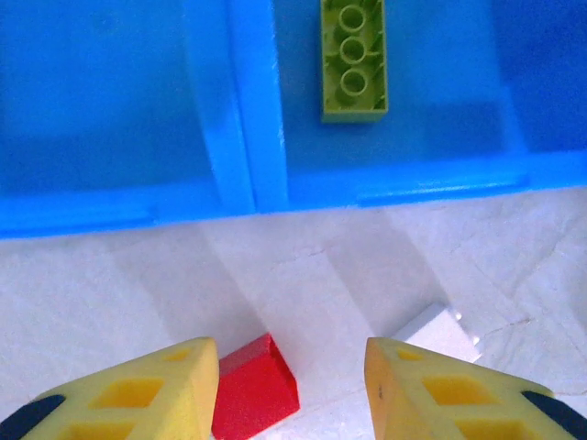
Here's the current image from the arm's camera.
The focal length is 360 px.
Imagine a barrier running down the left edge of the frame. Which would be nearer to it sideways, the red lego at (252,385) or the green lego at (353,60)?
the red lego

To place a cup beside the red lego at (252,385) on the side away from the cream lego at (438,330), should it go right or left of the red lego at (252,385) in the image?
left

